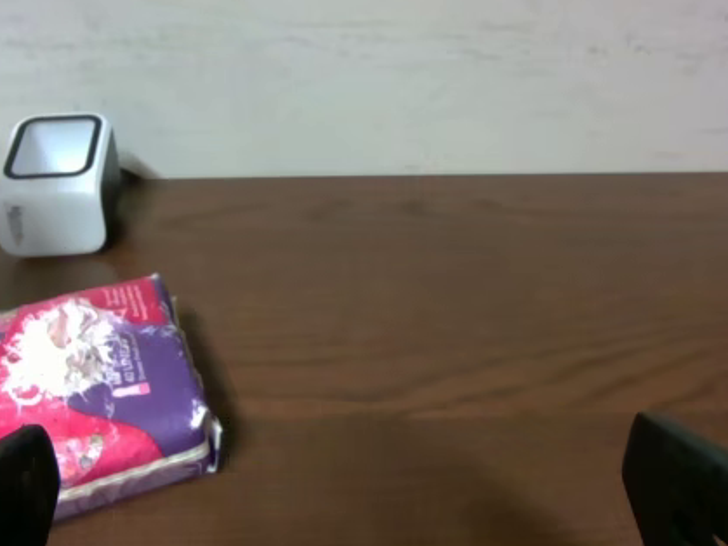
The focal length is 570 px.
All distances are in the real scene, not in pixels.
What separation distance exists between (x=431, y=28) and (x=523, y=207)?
0.634ft

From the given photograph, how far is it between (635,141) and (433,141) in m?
0.217

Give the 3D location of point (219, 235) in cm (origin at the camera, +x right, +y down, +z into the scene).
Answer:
(-12.9, -3.3, 49.4)

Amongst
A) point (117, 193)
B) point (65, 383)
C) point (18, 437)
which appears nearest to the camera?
point (18, 437)

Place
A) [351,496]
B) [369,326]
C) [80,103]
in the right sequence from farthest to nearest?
[80,103]
[369,326]
[351,496]

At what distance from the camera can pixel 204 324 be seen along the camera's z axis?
38.7 cm

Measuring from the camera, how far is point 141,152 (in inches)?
22.99

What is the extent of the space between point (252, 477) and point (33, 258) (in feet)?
1.000

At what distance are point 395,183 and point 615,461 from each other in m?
0.367

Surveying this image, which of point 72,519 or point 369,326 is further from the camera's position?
point 369,326

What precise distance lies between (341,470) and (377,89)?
0.401 meters

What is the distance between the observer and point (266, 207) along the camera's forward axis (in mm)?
543

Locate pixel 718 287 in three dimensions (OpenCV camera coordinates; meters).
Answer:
(0.266, 0.011, 0.439)

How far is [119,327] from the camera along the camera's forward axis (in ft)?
0.944

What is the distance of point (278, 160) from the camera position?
0.601 metres

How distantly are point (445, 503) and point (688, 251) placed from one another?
1.111 ft

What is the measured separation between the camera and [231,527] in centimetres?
25.9

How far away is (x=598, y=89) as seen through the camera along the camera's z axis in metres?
0.585

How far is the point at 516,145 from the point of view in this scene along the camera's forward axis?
610 millimetres

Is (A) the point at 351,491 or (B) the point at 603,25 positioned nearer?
(A) the point at 351,491

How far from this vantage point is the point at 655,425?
0.090m

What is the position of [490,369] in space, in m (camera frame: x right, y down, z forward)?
(0.078, 0.060, 0.355)

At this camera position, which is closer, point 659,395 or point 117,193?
point 659,395
